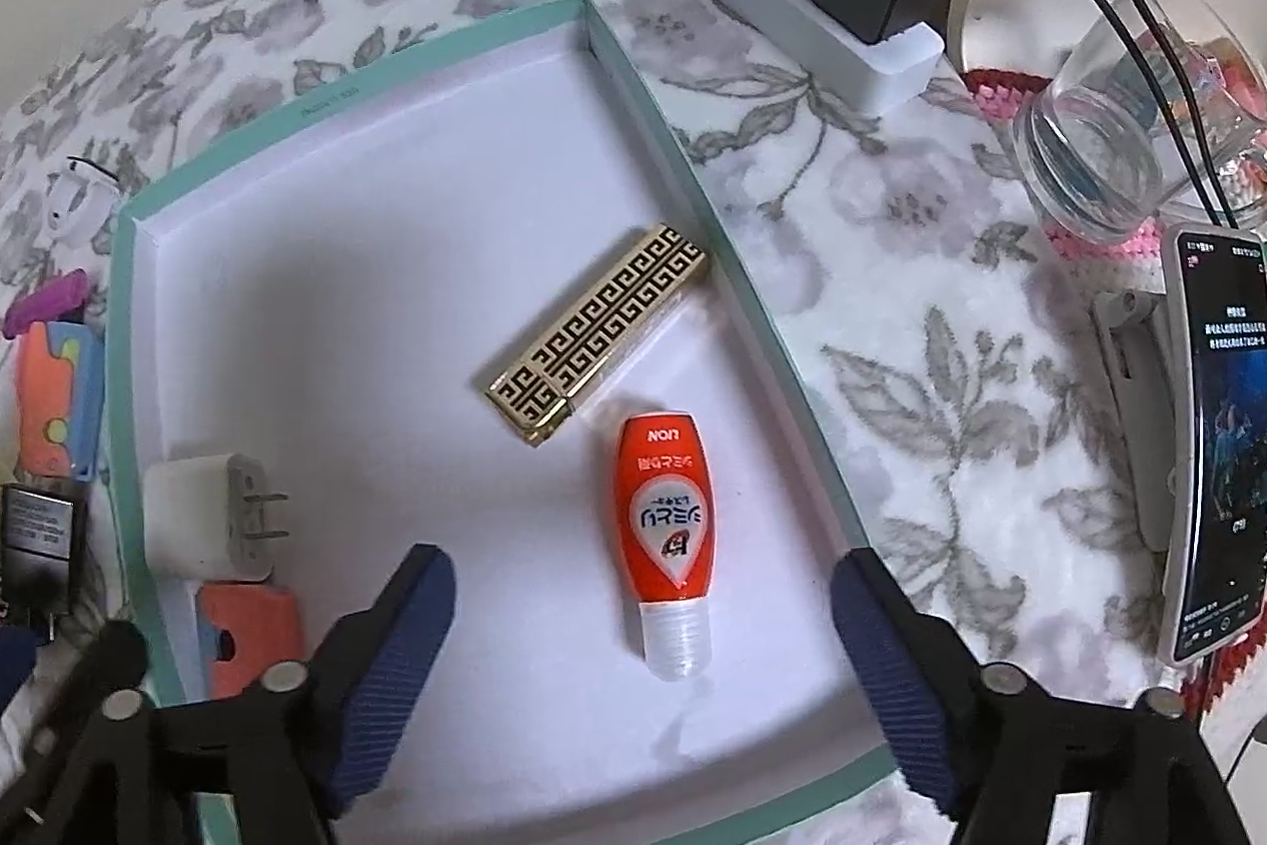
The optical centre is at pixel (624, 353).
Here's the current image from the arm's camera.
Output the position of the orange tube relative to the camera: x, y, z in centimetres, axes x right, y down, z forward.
(0.7, 4.0, 16.0)
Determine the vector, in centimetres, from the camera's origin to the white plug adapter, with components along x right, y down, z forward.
(-13.9, 4.2, 15.7)
